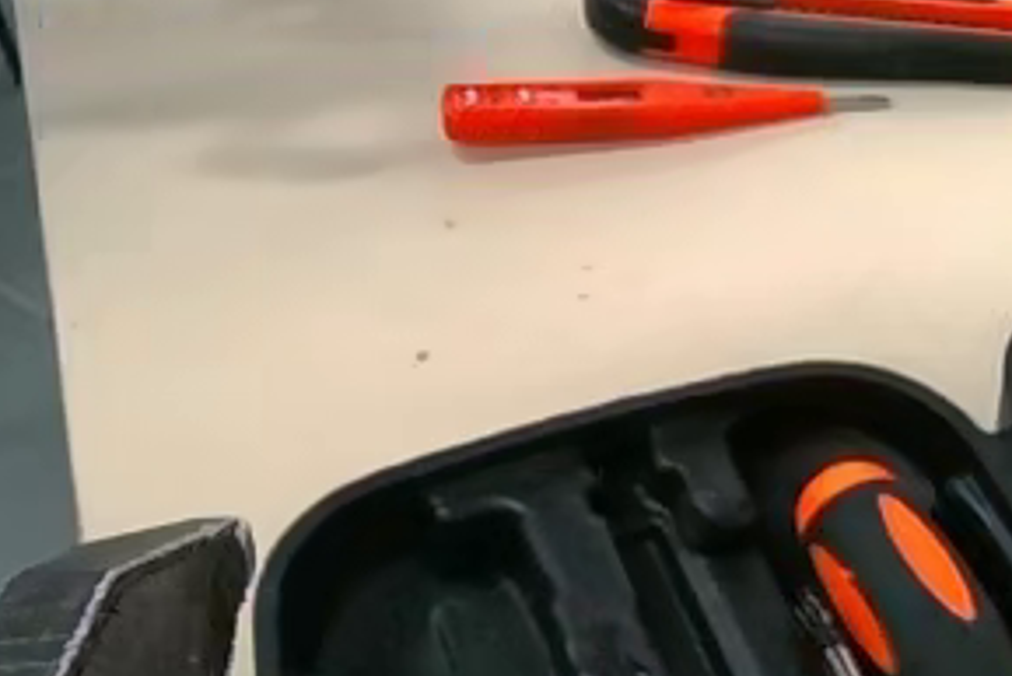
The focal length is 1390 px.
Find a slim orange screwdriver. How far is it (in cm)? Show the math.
Position in the image: (586, 110)
Endpoints: (442, 116), (887, 100)
Span in pixels = √((887 − 442)² + (116 − 100)²) = 445 px
True span ≈ 11.9 cm
Depth = focal length × true span ÷ span in pixels = 1390 × 11.9 ÷ 445 = 37.2 cm
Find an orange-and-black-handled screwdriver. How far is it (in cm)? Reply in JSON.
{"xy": [922, 621], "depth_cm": 24.1}
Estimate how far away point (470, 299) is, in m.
0.328
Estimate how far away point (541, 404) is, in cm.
30.5
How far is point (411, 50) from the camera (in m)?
0.397
